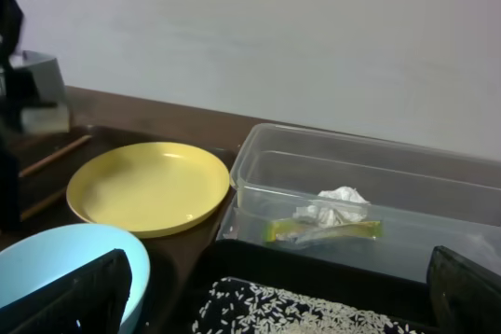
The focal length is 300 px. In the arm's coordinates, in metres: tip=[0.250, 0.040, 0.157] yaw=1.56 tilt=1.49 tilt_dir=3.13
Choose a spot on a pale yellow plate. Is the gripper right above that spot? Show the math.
Pale yellow plate: at (148, 188)
Where the gripper would land: below the picture
Offset right in the picture ~ -0.146 m
Offset up in the picture ~ 0.248 m
Picture right, in the arm's axes = (cos(yaw), sin(yaw)) = (cos(1.56), sin(1.56)) = (0.011, 1.000)
Picture up, in the arm's axes = (-sin(yaw), cos(yaw)) = (-1.000, 0.011)
Move = offset right * picture right + offset up * picture up = -0.146 * (0.011, 1.000) + 0.248 * (-1.000, 0.011) = (-0.250, -0.143) m
Target = tip + move = (0.250, 0.040) + (-0.250, -0.143) = (0.000, -0.103) m
Length of the move = sqrt((-0.250)**2 + (-0.143)**2) = 0.288 m
Lined up (within 0.02 m)? 0.288 >= 0.02, so no
